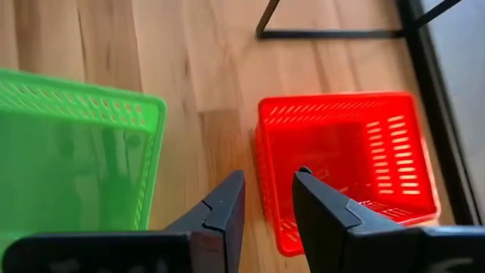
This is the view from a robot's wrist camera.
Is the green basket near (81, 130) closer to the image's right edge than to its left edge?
no
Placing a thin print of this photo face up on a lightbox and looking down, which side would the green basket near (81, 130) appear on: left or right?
left
